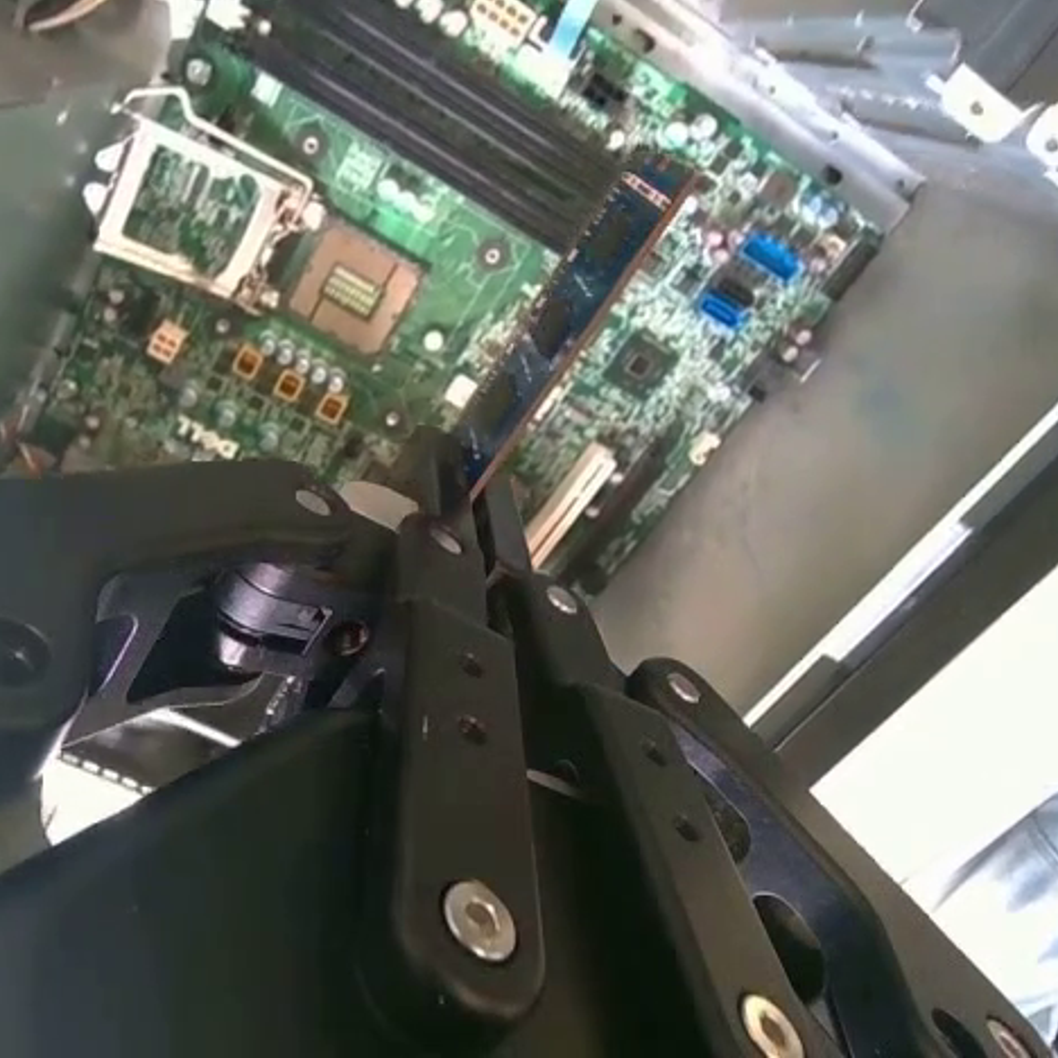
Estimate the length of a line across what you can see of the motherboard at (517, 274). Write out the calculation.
Real span ≈ 26.2 cm
Edges: (109, 182), (817, 342)
Apparent span = √((817 − 109)² + (342 − 182)²) = 726 px
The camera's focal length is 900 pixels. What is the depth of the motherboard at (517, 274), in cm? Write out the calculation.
Depth = focal length × real span ÷ apparent span = 900 × 26.2 ÷ 726 = 32.5 cm
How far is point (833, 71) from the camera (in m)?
0.242
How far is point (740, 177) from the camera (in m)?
0.315
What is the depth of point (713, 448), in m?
0.364
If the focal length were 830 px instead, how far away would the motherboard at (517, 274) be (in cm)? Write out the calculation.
Depth = focal length × real span ÷ apparent span = 830 × 26.2 ÷ 726 = 30.0 cm
